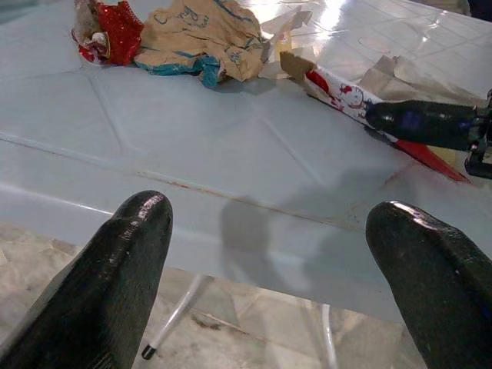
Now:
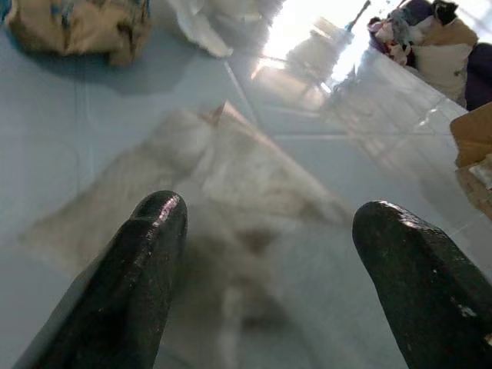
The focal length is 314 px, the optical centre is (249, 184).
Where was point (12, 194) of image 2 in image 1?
[259, 142]
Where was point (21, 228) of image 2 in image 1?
[274, 152]
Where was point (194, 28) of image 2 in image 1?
[271, 34]
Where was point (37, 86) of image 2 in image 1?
[225, 94]
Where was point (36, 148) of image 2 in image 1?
[249, 122]
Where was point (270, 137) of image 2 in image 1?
hidden
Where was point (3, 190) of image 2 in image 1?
[255, 141]
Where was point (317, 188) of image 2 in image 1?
hidden
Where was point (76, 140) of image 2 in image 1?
[260, 115]
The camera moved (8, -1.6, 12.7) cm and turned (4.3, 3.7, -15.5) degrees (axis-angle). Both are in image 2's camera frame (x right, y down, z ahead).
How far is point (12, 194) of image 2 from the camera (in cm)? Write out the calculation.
Same point in image 1: (259, 142)
Lens distortion: small
Corrected for the turn = (259, 142) rotated by (-4.3, -3.7, 15.5) degrees = (247, 167)
Parallax in x = 247 − 12 = 235 px
Pixels from centre = 247 − 249 = -2 px
Depth = (focal length × move right − pixels from centre × move ahead) / parallax = (314 × 8 − (-2) × 12.7) / 235 = (2512 − (-25.4)) / 235 = 2537.4 / 235 = 10.8 cm
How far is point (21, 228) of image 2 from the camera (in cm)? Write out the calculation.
Same point in image 1: (274, 152)
Lens distortion: small
Corrected for the turn = (274, 152) rotated by (-4.3, -3.7, 15.5) degrees = (258, 181)
Parallax in x = 258 − 21 = 237 px
Pixels from centre = 258 − 249 = 9 px
Depth = (focal length × move right − pixels from centre × move ahead) / parallax = (314 × 8 − 9 × 12.7) / 237 = (2512 − 114.3) / 237 = 2397.7 / 237 = 10.1 cm
